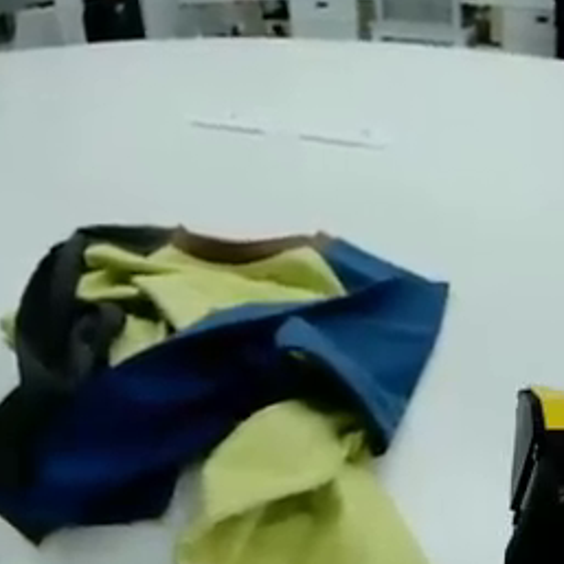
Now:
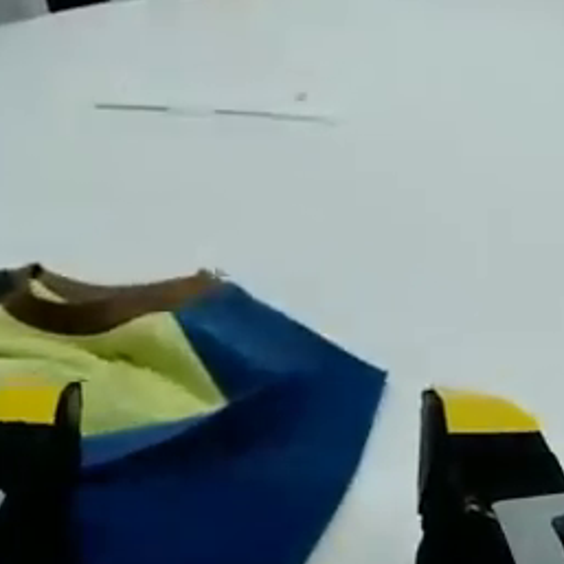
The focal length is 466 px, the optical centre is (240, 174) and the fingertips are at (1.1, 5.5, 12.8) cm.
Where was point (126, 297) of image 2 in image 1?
[270, 241]
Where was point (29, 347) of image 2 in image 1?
[203, 269]
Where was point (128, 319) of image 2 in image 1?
[278, 252]
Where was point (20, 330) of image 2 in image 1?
[187, 260]
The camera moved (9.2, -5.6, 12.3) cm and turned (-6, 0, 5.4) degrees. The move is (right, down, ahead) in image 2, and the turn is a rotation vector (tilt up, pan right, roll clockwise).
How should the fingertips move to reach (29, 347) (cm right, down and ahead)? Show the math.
Match in image 1: (203, 269)
Lens distortion: too large to triangulate
Depth by eye ≈ 22.0 cm
Right of the camera ≈ -11.4 cm
Down from the camera ≈ 9.4 cm
From the fingertips = (right, down, depth) - fingertips = (-11.4, 9.4, 22.0) - (1.1, 5.5, 12.8) = (-12.5, 3.9, 9.2) cm
Between the fingers? no
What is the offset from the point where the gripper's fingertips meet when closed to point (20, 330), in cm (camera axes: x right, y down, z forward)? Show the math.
Match in image 1: (187, 260)
Lens distortion: too large to triangulate
Depth by eye ≈ 23.2 cm
Right of the camera ≈ -12.4 cm
Down from the camera ≈ 8.8 cm
From the fingertips = (right, down, depth) - fingertips = (-12.4, 8.8, 23.2) - (1.1, 5.5, 12.8) = (-13.5, 3.3, 10.4) cm
Between the fingers? no
